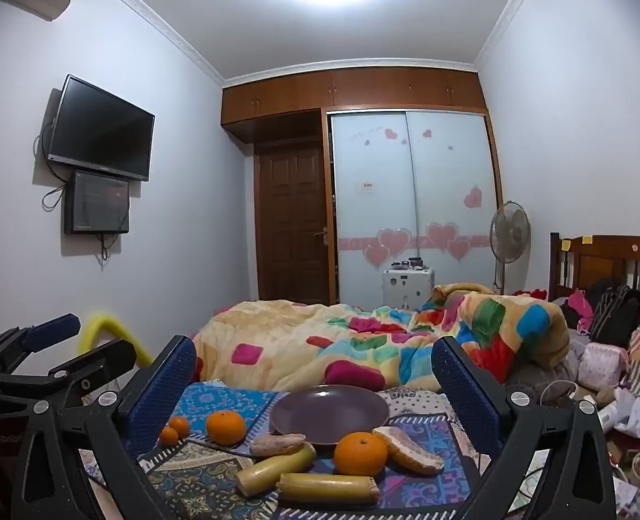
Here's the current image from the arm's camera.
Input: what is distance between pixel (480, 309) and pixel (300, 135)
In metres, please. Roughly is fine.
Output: I get 2.64 metres.
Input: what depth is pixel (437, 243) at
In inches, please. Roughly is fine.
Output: Somewhere near 85 inches.
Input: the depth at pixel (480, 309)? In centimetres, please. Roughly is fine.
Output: 79 centimetres from the camera.
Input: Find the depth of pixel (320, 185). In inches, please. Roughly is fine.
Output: I'd estimate 114 inches.
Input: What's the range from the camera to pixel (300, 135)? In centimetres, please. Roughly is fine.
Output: Estimated at 283 centimetres.
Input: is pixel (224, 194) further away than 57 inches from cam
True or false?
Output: true
